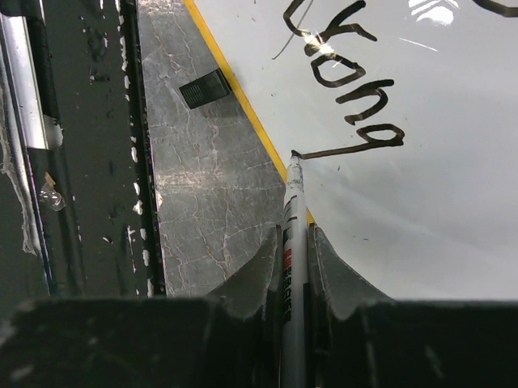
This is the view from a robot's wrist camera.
Which one's nearer, the whiteboard or the white marker at (x=295, y=240)?
=> The white marker
how far the whiteboard at (x=461, y=214) from the small black marker cap at (x=209, y=88)
=> 5.3 in
Edge to edge, how wide is the small black marker cap at (x=209, y=88)?
=> 0.5 in
Compute the depth of the small black marker cap at (x=209, y=88) in camera coordinates.
=> 7.0 in
